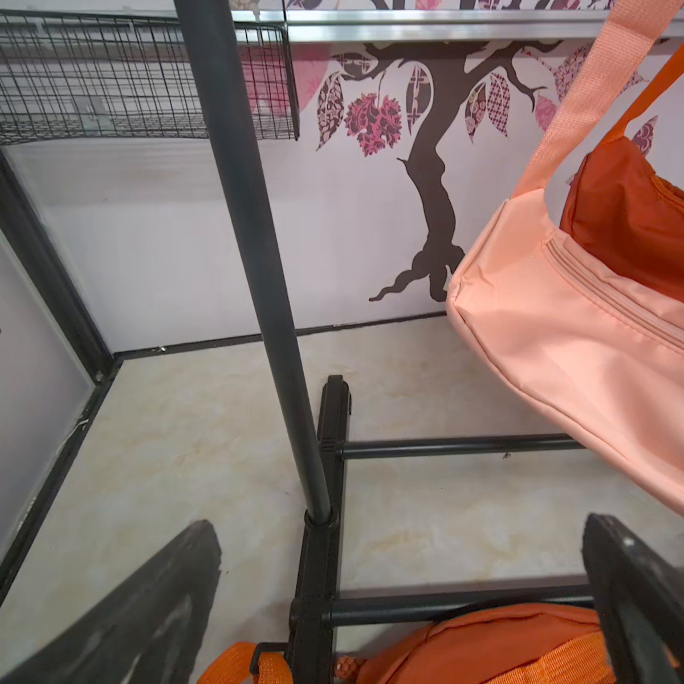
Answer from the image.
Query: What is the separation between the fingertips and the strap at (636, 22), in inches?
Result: 11.2 in
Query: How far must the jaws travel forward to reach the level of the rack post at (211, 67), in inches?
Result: 5.2 in
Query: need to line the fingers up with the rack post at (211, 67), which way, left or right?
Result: left
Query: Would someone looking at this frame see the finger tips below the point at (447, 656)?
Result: no
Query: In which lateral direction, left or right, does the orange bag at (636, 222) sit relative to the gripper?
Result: right
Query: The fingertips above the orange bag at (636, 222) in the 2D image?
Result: no
